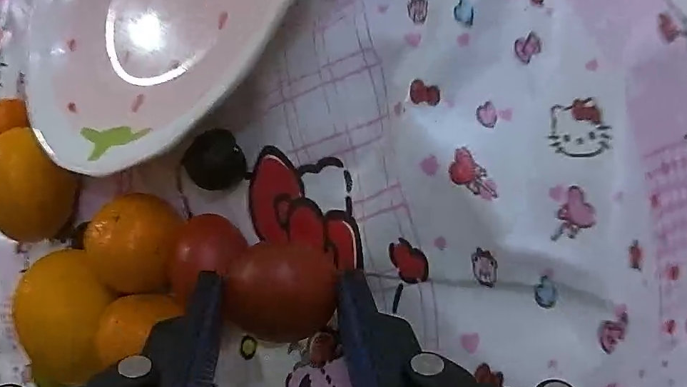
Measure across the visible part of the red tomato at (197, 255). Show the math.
Actual size ≈ 3.2 cm
Endpoints: (169, 284), (231, 222)
Size in pixels = √((231 − 169)² + (284 − 222)²) = 88 px
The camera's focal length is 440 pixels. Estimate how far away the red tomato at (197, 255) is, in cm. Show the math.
Distance = focal length × actual size / size in pixels = 440 × 3.2 / 88 = 16.0 cm
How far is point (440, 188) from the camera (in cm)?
11.6
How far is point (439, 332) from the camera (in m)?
0.112
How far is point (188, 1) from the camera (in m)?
0.198
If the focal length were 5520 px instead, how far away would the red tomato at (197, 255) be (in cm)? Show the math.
Distance = focal length × actual size / size in pixels = 5520 × 3.2 / 88 = 200.7 cm
